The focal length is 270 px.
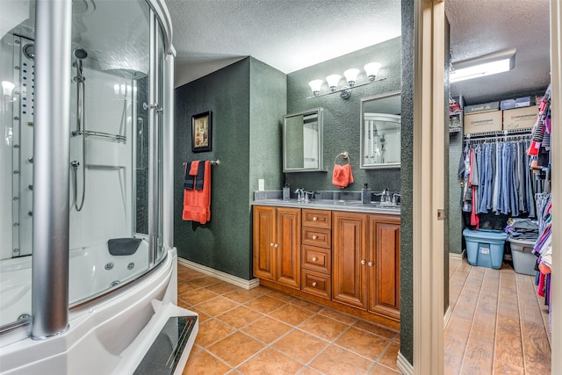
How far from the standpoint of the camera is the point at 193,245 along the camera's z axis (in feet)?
11.3

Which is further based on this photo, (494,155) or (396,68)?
(494,155)

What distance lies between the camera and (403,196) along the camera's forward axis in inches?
60.1

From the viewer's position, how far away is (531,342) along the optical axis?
176cm

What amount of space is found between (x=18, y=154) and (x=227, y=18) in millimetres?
1772

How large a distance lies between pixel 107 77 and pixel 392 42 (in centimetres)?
242

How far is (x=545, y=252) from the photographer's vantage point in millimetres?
1894

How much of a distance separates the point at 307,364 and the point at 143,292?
1.01 meters

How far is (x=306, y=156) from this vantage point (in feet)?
9.70

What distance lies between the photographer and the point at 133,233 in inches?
76.8

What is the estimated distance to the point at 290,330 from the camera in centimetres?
194

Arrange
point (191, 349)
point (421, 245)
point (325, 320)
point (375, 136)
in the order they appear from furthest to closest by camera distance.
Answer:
point (375, 136)
point (325, 320)
point (191, 349)
point (421, 245)

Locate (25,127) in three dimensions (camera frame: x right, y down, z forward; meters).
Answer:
(-1.66, -0.39, 1.76)

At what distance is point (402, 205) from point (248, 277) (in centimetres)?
181

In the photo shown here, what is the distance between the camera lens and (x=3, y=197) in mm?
1717

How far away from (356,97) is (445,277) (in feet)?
5.75

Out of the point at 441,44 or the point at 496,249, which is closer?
the point at 441,44

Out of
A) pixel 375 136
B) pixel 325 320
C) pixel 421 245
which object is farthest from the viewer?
pixel 375 136

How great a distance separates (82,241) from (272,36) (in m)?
2.20

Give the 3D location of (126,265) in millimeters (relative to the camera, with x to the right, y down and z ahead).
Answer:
(-940, 474, 1643)

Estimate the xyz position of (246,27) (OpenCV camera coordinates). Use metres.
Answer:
(-0.29, -1.36, 2.30)

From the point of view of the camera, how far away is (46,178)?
850mm

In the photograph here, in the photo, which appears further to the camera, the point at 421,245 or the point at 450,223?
the point at 450,223
